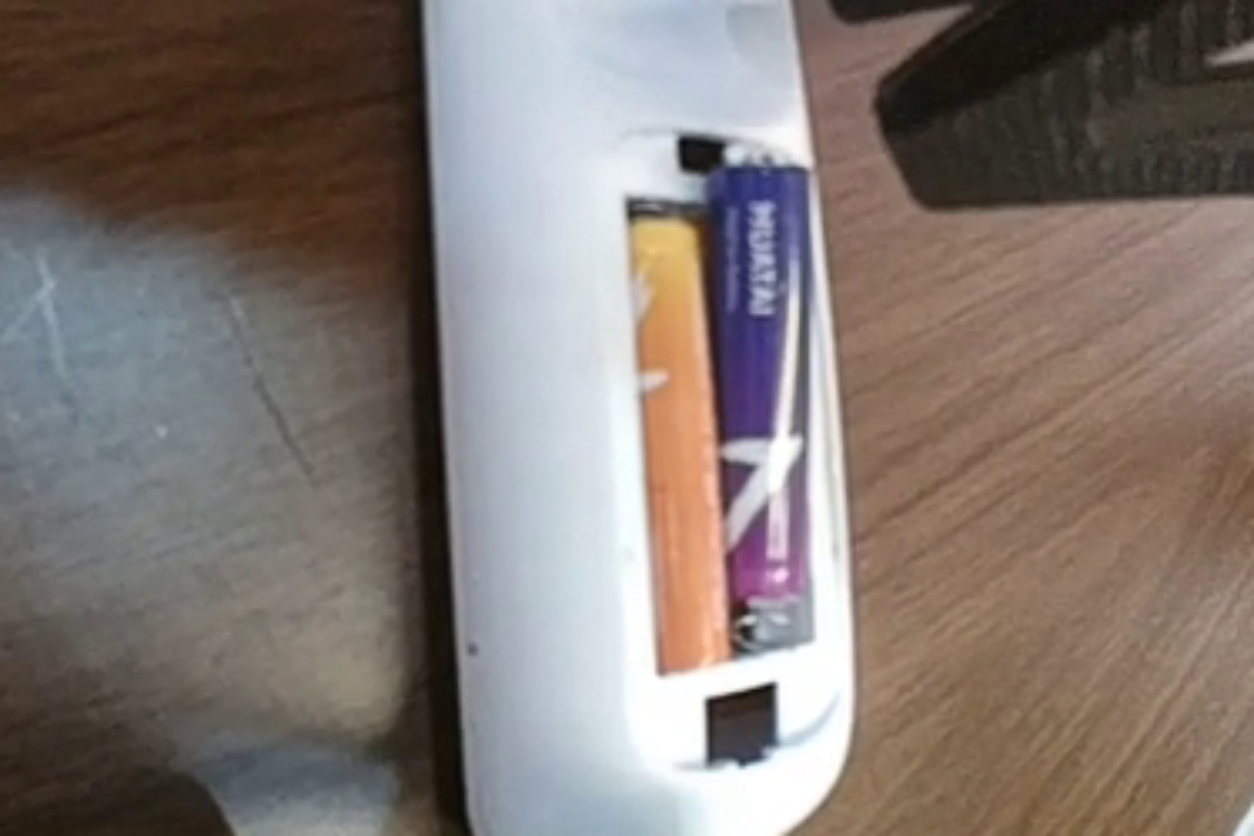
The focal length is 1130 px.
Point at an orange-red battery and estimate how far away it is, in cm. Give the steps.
Position in the image: (677, 389)
Endpoints: (664, 206), (695, 667)
Size in the image = sqrt((695 - 664)**2 + (667 - 206)**2) = 462 px
Actual size ~ 4.4 cm
Distance = focal length * actual size / size in the image = 1130 * 4.4 / 462 = 10.8 cm
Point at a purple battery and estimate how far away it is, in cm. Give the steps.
Position in the image: (760, 202)
Endpoints: (760, 165), (760, 650)
Size in the image = 650 - 165 = 485 px
Actual size ~ 4.8 cm
Distance = focal length * actual size / size in the image = 1130 * 4.8 / 485 = 11.2 cm
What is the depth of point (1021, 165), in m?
0.079
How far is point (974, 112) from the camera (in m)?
0.074
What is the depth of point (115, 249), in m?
0.099
